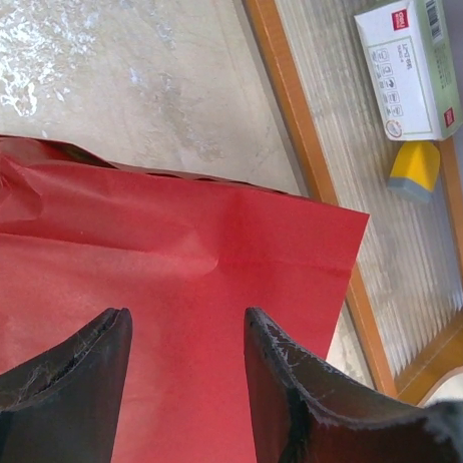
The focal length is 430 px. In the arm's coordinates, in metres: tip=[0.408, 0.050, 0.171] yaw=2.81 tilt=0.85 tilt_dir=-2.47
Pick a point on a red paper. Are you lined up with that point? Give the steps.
Red paper: pixel (102, 236)
Going straight down, the gripper lands at: (108, 271)
Offset right in the picture ≈ -0.002 m
Offset up in the picture ≈ 0.019 m
Picture right, in the arm's axes = (cos(yaw), sin(yaw)) = (cos(2.81), sin(2.81)) = (-0.946, 0.326)
Picture up, in the arm's axes = (-sin(yaw), cos(yaw)) = (-0.326, -0.946)
Move = offset right × picture right + offset up × picture up = -0.002 × (-0.946, 0.326) + 0.019 × (-0.326, -0.946) = (-0.004, -0.019) m
Target = tip + move = (0.408, 0.050) + (-0.004, -0.019) = (0.404, 0.031) m
Distance to move = √((-0.004)² + (-0.019)²) = 0.019 m
Lined up (within 0.02 m)? 0.019 < 0.02, so yes
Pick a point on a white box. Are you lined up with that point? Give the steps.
White box: pixel (403, 24)
Going straight down, the gripper lands at: (108, 271)
Offset right in the picture ≈ 0.230 m
Offset up in the picture ≈ 0.159 m
Picture right, in the arm's axes = (cos(yaw), sin(yaw)) = (cos(2.81), sin(2.81)) = (-0.946, 0.326)
Picture up, in the arm's axes = (-sin(yaw), cos(yaw)) = (-0.326, -0.946)
Move = offset right × picture right + offset up × picture up = 0.230 × (-0.946, 0.326) + 0.159 × (-0.326, -0.946) = (-0.269, -0.075) m
Target = tip + move = (0.408, 0.050) + (-0.269, -0.075) = (0.139, -0.025) m
Distance to move = √((-0.269)² + (-0.075)²) = 0.279 m
Lined up (within 0.02 m)? 0.279 ≥ 0.02, so no
